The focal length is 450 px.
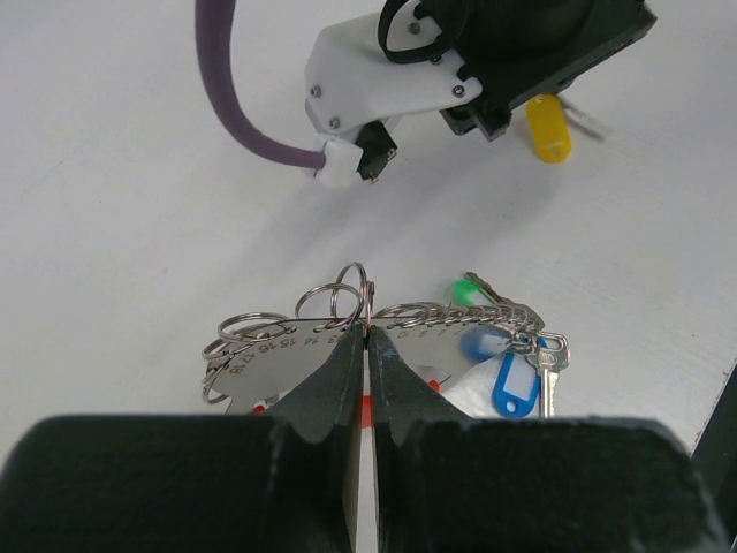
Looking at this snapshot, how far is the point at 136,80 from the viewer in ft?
1.217

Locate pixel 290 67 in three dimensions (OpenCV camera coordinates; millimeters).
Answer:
(-64, -172, 358)

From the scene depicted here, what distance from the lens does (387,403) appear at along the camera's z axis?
84 mm

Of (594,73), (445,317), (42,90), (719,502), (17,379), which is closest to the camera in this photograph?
(445,317)

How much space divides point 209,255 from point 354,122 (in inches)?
5.79

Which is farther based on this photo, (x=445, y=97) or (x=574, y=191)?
(x=574, y=191)

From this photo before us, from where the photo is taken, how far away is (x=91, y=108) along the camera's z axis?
0.362 metres

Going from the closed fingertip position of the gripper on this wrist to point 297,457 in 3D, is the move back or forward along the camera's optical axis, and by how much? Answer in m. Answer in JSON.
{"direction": "back", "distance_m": 0.108}

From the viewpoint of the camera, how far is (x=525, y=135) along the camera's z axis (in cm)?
30.8

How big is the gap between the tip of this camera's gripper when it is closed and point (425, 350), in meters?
0.045

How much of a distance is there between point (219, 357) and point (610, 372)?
0.663 feet

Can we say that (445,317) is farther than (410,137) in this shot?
No

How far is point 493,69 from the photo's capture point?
0.642ft

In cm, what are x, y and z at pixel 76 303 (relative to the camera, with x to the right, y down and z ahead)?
(-18.9, 1.3, 28.8)

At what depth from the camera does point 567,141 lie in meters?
0.289

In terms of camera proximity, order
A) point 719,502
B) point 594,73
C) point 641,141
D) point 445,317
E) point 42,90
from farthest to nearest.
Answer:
point 42,90, point 594,73, point 641,141, point 719,502, point 445,317

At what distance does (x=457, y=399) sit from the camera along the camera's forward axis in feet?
0.789

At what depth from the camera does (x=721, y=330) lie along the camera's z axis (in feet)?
0.797

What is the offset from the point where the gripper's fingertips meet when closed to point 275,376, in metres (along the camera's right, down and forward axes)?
(-0.031, 0.014, 0.004)

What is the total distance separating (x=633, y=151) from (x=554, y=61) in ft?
0.454

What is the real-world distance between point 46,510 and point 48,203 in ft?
1.216

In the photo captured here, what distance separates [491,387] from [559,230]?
10.8 centimetres

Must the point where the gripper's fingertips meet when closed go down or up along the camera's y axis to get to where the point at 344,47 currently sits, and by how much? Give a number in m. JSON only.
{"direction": "up", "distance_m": 0.117}

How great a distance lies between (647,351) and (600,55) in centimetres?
15.2

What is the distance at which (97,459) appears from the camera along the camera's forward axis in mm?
32

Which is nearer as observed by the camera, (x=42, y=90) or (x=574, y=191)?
(x=574, y=191)

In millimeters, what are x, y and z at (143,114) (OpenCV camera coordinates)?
(-179, -133, 353)
